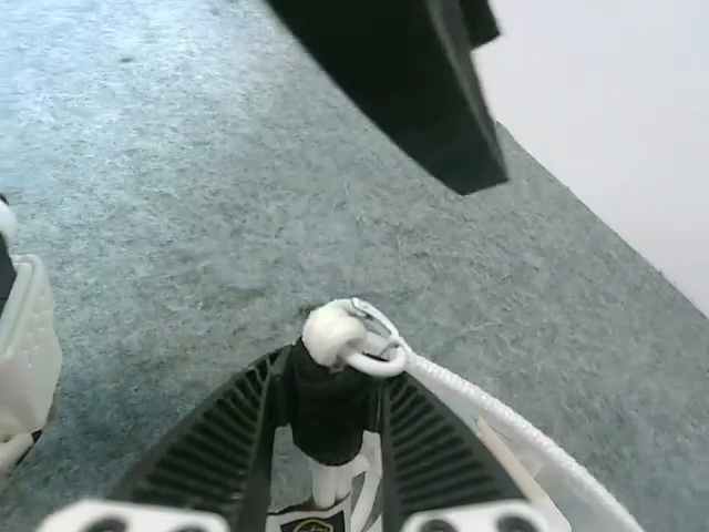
Prompt: Depth to the spot at (x=264, y=333), please. Give it in cm. Just the number.
Response: 34.5

Prompt: How far into the scene is the spot at (x=359, y=94), counting from the camera? Give it in cm. Just the number.
Response: 8.1

Prompt: Say whether the spot at (x=476, y=492) sits closer to the lens than the spot at (x=548, y=210) does. Yes or no?
Response: Yes.

Prompt: Relative to the camera, is the spot at (x=515, y=210) farther off than the spot at (x=274, y=258)? Yes or no?
Response: Yes.

Prompt: What's the camera's distance to the spot at (x=674, y=64)? Give it in cm. Just the number.
Response: 47.5

Prompt: How much is the distance from the spot at (x=548, y=210) to the spot at (x=359, y=94)? Give it in cm. Just the number.
Response: 51.0

